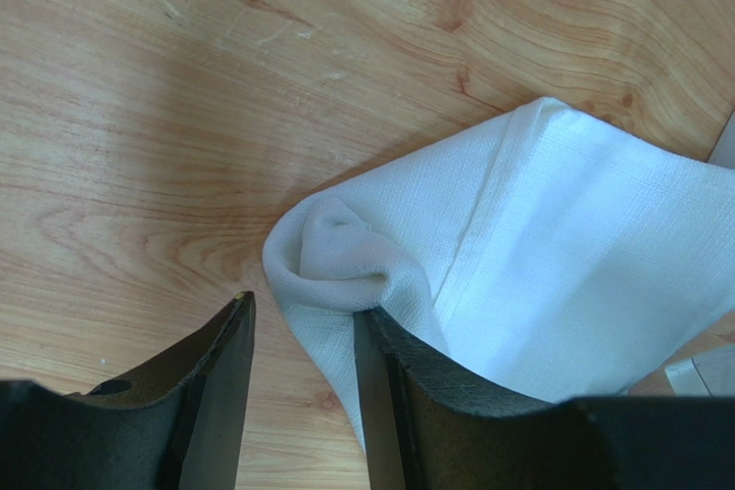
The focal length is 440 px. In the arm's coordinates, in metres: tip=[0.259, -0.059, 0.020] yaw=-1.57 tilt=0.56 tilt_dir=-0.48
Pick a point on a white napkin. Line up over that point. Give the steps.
White napkin: pixel (534, 240)
Spot straight below the gripper: (303, 303)
Offset right in the picture ~ 0.106 m
Offset up in the picture ~ 0.006 m
Picture right, in the arm's axes = (cos(yaw), sin(yaw)) = (cos(-1.57), sin(-1.57)) = (0.001, -1.000)
Picture up, in the arm's axes = (-sin(yaw), cos(yaw)) = (1.000, 0.001)
Move = offset right * picture right + offset up * picture up = 0.106 * (0.001, -1.000) + 0.006 * (1.000, 0.001) = (0.006, -0.106) m
New position = tip + move = (0.259, -0.059) + (0.006, -0.106) = (0.265, -0.165) m
Distance to move = sqrt(0.006**2 + (-0.106)**2) = 0.106 m
Lined up before moving (within 0.02 m)? 0.106 >= 0.02, so no
